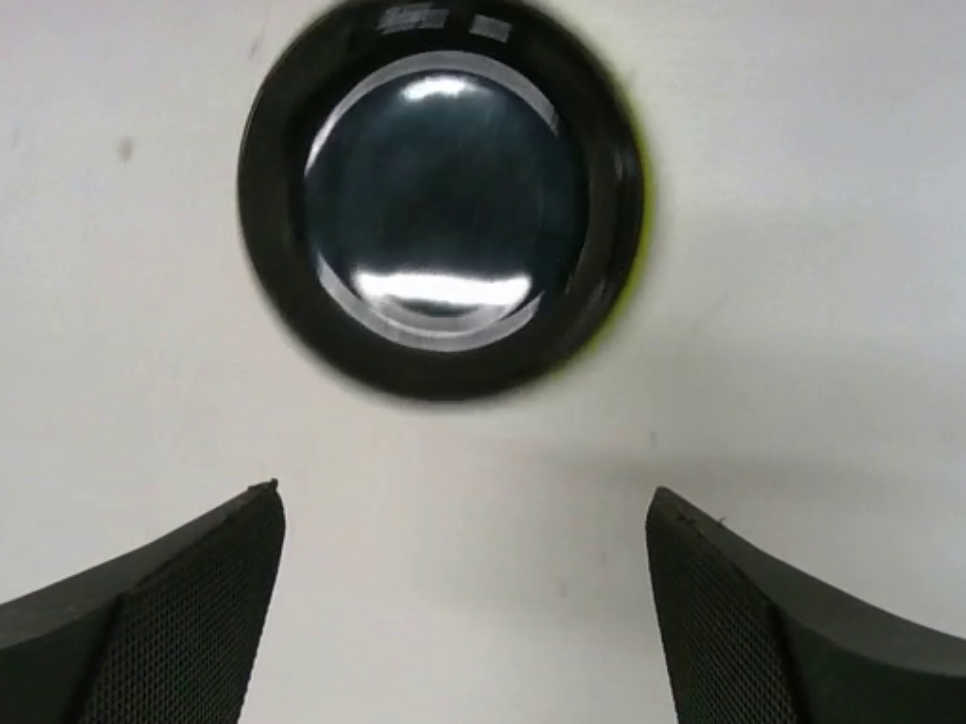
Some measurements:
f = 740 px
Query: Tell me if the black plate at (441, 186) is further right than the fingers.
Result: no
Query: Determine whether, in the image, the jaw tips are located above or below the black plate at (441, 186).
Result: below
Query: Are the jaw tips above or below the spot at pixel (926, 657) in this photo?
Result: above
